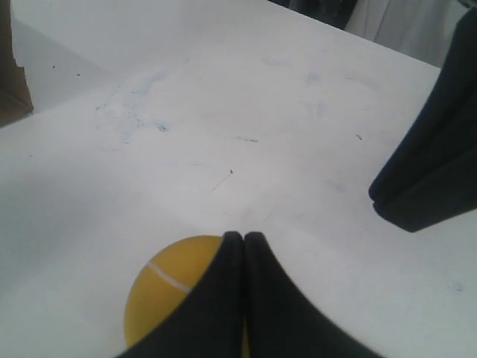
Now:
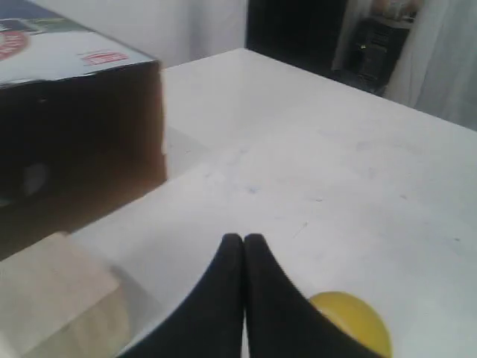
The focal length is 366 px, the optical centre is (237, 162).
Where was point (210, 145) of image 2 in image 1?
[111, 69]
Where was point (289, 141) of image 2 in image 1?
[221, 69]
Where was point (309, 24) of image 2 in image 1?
out of view
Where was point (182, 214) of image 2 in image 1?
[49, 158]
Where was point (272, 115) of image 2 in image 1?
[202, 38]
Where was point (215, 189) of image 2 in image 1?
[109, 125]
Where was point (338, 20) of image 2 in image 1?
out of view
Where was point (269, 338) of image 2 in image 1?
on the gripper
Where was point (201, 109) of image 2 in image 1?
[106, 25]
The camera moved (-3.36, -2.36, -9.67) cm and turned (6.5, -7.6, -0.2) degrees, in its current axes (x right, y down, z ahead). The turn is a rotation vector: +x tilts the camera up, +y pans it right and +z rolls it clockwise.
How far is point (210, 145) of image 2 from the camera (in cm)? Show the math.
Match in image 1: (111, 69)
Lens distortion: small
Corrected for the turn = (111, 69) rotated by (-6.5, 7.6, 0.2) degrees = (166, 114)
Parallax in x = 166 - 210 = -44 px
Pixels from centre = 166 - 237 = -71 px
Depth = (focal length × move right - pixels from centre × move ahead) / parallax = (366 × (-3.36) - (-71) × (-9.67)) / (-44) = (-1229.76 - 686.57) / (-44) = -1916.33 / (-44) = 43.6 cm
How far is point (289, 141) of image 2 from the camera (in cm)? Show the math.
Match in image 1: (221, 69)
Lens distortion: small
Corrected for the turn = (221, 69) rotated by (-6.5, 7.6, 0.2) degrees = (270, 112)
Parallax in y = 112 - 141 = -29 px
Pixels from centre = 112 - 162 = -50 px
Depth = (focal length × move down - pixels from centre × move ahead) / parallax = (366 × (-2.36) - (-50) × (-9.67)) / (-29) = (-863.76 - 483.5) / (-29) = -1347.26 / (-29) = 46.5 cm
